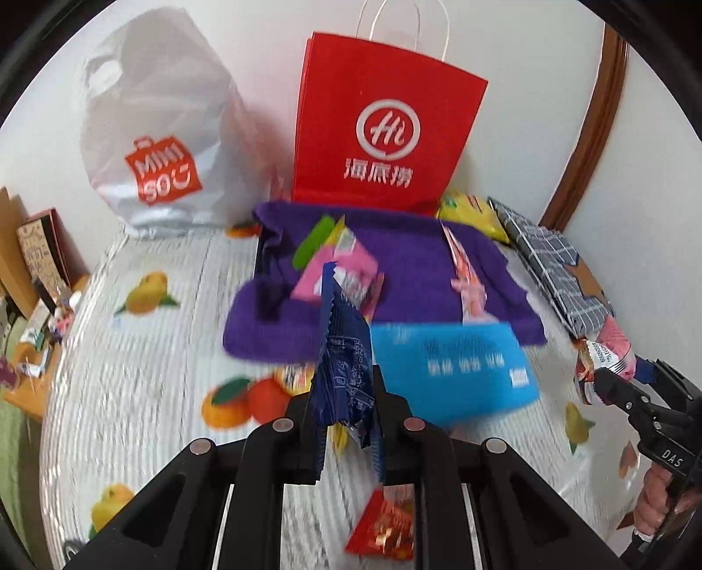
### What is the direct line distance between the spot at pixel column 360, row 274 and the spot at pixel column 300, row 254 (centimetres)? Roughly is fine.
9 centimetres

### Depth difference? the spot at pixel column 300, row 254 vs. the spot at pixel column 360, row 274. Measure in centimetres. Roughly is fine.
6 centimetres

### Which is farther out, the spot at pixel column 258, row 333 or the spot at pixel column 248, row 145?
the spot at pixel column 248, row 145

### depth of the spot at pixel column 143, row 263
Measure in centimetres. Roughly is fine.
27 centimetres

